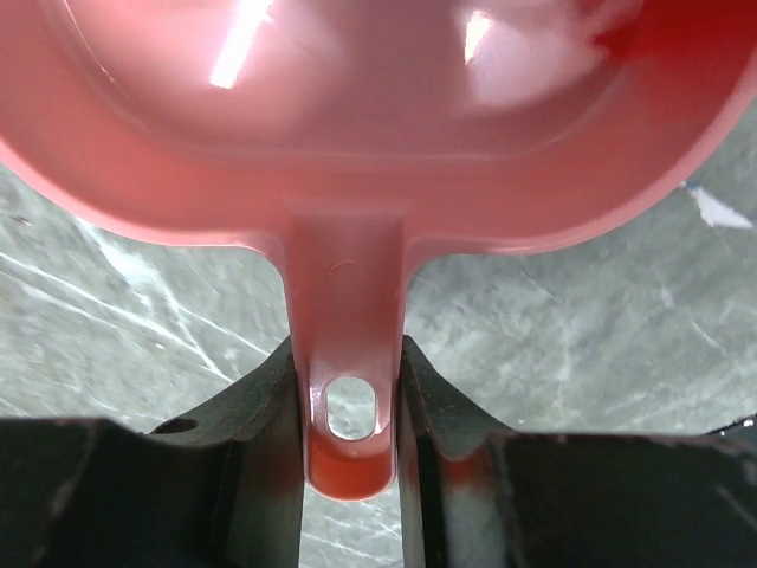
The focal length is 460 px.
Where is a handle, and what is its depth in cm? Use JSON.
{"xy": [343, 272], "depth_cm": 10.1}
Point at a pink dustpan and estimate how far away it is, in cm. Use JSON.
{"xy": [353, 141], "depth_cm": 11.4}
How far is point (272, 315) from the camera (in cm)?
17.1
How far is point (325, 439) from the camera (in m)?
0.121
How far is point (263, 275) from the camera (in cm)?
15.7
